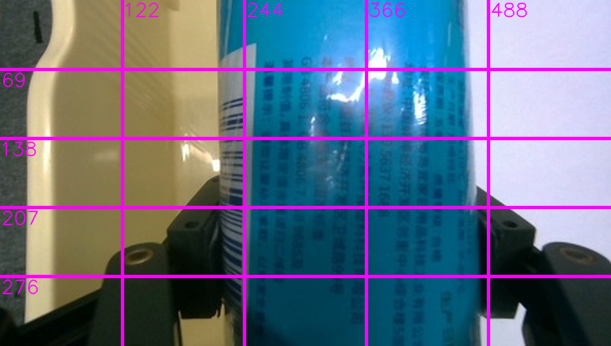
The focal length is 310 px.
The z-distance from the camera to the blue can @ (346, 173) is 5.6 cm.
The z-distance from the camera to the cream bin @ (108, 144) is 18.8 cm.
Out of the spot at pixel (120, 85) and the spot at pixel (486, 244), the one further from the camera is the spot at pixel (120, 85).
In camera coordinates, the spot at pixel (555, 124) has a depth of 34.0 cm.
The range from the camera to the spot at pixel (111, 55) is 19.4 cm.
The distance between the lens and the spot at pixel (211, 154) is 28.2 cm.
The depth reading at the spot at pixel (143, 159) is 22.9 cm.
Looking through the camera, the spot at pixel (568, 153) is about 33.8 cm away.
